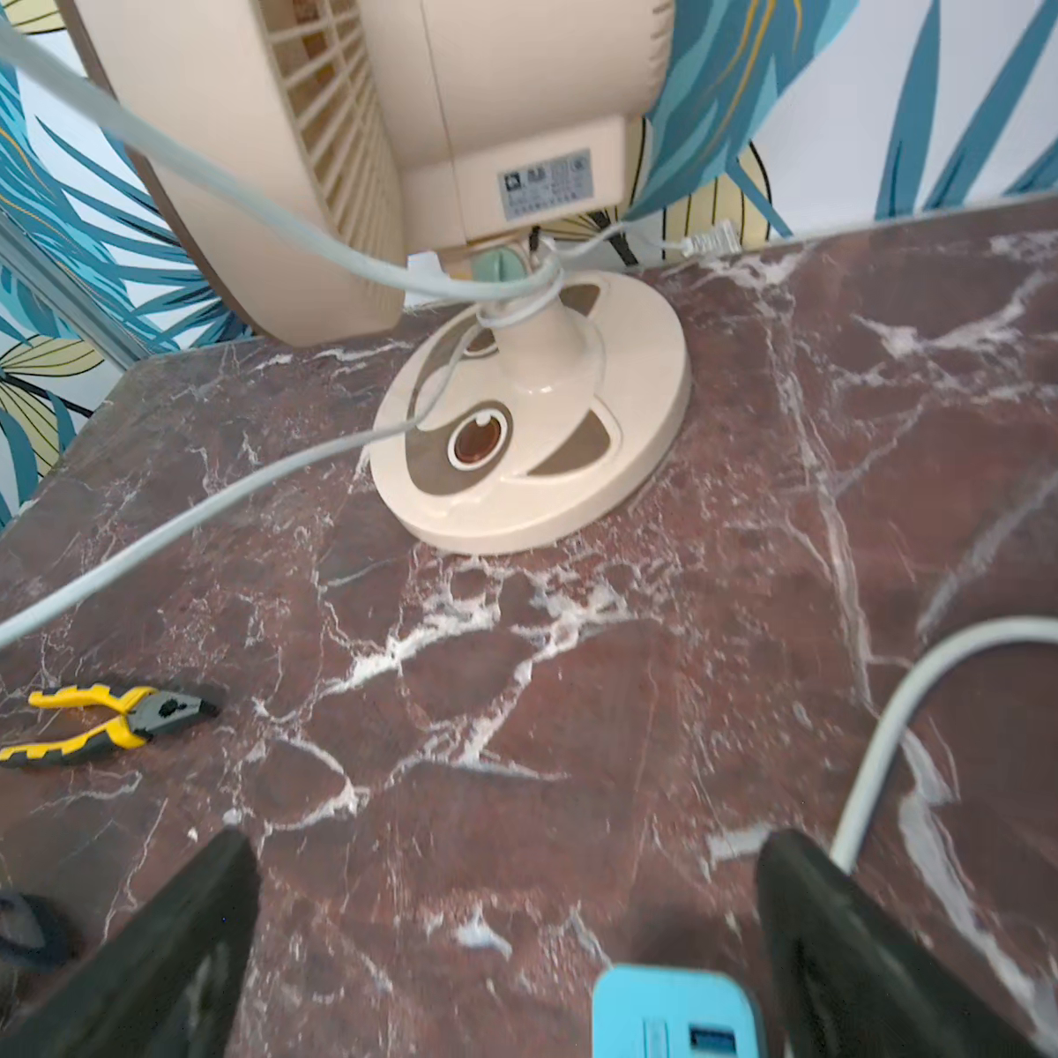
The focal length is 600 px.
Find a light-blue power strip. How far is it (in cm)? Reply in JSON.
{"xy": [668, 1011], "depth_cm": 18.1}
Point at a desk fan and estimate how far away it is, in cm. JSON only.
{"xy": [427, 122], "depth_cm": 23.2}
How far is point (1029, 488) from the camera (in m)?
0.25
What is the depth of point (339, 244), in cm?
20.1
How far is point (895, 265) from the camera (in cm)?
34.3
